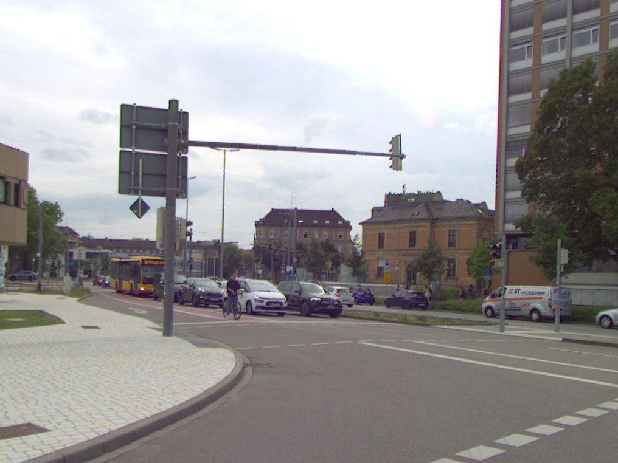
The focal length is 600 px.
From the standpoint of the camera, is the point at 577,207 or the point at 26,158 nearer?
the point at 26,158

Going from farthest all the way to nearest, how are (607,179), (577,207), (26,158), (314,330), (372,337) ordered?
(577,207) → (607,179) → (26,158) → (314,330) → (372,337)

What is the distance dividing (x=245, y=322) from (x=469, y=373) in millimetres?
11132

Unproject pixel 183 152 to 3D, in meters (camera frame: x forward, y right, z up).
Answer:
(16.72, -3.52, 2.10)

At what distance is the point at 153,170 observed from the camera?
16.4m

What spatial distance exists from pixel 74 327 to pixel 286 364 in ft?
25.7

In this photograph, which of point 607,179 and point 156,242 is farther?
point 607,179

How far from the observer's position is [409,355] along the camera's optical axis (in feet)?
40.7

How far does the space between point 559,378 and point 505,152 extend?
6741 cm

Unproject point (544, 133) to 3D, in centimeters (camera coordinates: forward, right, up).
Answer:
(4201, 1528, 611)

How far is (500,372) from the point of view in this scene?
10.4 meters

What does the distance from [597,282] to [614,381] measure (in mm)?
49175

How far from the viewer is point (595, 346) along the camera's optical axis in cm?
1724

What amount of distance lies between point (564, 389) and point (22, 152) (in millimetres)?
28837

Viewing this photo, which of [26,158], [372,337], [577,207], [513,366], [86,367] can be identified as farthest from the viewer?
[577,207]

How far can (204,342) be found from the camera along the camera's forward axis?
45.8 feet

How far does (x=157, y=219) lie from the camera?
16.1 meters

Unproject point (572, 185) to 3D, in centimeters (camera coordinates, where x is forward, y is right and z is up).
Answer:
(3994, 1626, 267)

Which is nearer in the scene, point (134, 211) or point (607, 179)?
point (134, 211)

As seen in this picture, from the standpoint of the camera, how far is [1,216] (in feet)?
93.0

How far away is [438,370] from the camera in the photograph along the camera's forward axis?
10.4m

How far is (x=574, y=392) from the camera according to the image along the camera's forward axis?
8775 mm

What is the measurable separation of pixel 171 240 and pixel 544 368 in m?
9.54
